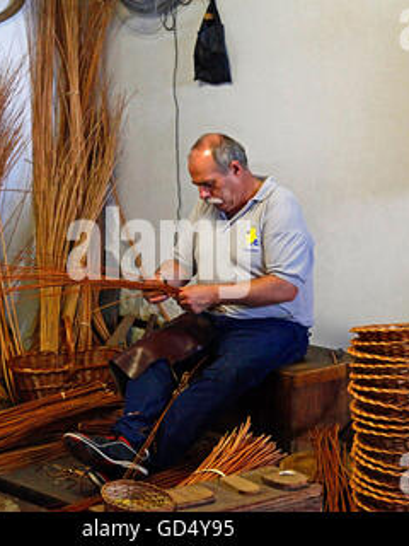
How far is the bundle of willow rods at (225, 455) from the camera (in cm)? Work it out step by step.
Edge pixels: (187, 485), (263, 434)
Actual span ≈ 25.9 cm
Span in the image = √((263 - 187)² + (485 - 434)²) = 92 px
Focal length ≈ 790 px
Distance = focal length × actual span / span in the image = 790 × 25.9 / 92 = 222.4 cm
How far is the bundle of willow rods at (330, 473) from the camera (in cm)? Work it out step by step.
Edge pixels: (328, 426), (337, 512)
Actual span ≈ 24.9 cm
Span in the image = √((337 - 328)² + (512 - 426)²) = 86 px
Distance = focal length × actual span / span in the image = 790 × 24.9 / 86 = 228.7 cm
